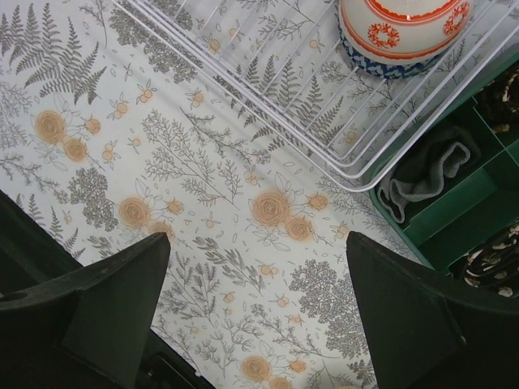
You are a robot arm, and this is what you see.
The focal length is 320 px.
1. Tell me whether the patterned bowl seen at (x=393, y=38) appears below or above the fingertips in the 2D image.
Above
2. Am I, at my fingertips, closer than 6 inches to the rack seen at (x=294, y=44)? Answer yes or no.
No
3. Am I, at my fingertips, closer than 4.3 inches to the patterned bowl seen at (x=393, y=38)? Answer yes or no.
No
